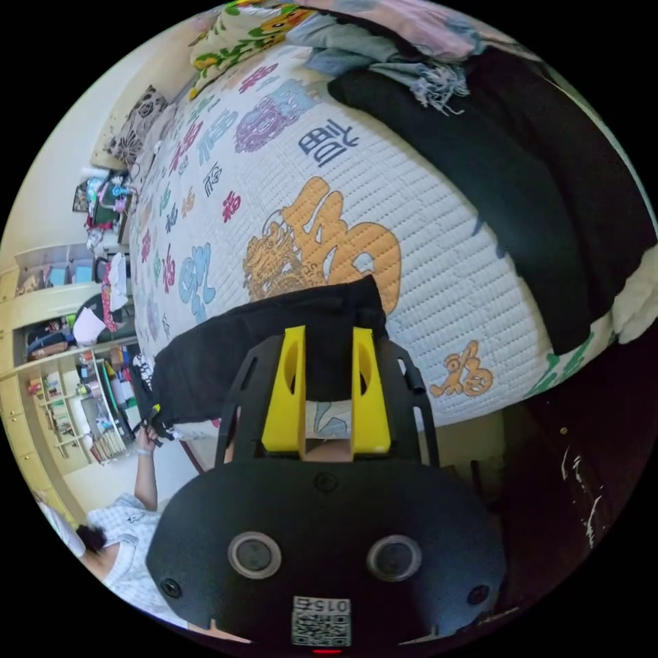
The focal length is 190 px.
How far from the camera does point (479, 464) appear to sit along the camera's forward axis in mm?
502

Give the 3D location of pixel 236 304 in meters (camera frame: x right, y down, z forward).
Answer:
(-0.126, -0.038, 0.248)

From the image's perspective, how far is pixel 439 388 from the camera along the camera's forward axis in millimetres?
153

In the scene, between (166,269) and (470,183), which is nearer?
(470,183)

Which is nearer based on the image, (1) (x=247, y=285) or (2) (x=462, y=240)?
(2) (x=462, y=240)

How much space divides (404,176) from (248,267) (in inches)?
7.92

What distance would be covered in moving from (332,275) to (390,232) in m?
0.07

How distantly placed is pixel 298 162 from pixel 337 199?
8.1cm

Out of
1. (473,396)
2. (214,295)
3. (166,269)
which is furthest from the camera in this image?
(166,269)

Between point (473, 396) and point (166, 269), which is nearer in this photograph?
point (473, 396)

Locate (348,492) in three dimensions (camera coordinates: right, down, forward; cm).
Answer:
(0.6, 4.3, 4.1)

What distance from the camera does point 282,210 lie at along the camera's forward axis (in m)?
0.19

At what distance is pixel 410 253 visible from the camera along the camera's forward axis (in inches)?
5.64

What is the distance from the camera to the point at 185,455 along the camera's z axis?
196.0 cm

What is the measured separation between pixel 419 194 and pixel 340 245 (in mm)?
85

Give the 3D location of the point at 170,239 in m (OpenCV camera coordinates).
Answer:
(-0.383, -0.225, 0.343)

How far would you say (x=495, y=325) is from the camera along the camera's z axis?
122mm

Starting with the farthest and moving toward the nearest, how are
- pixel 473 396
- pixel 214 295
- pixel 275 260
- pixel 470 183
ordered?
1. pixel 214 295
2. pixel 275 260
3. pixel 473 396
4. pixel 470 183

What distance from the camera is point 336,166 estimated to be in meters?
0.15

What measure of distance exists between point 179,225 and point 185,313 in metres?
0.20

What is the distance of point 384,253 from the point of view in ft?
0.50

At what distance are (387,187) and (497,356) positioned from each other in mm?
176

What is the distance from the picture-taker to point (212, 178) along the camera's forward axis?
0.24 meters
